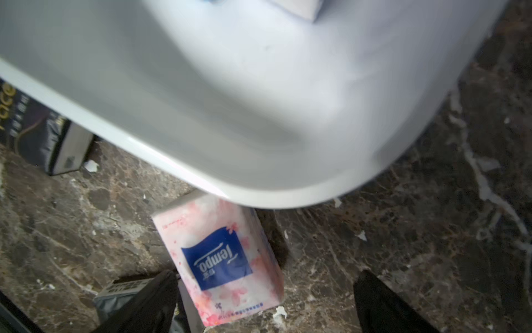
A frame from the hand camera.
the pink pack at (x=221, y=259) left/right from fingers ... Left 2.4 cm.
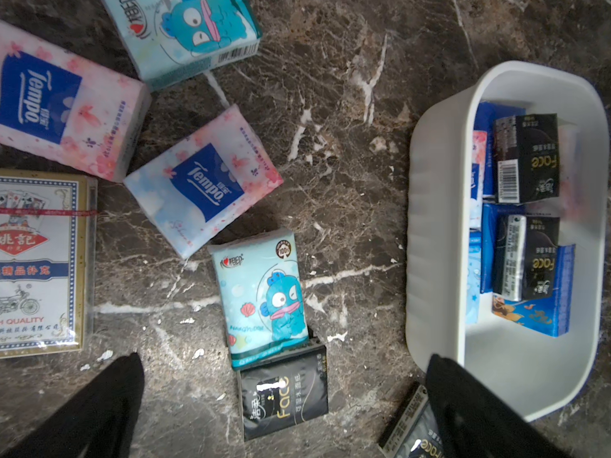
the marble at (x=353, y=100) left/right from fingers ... Right 4.9 cm.
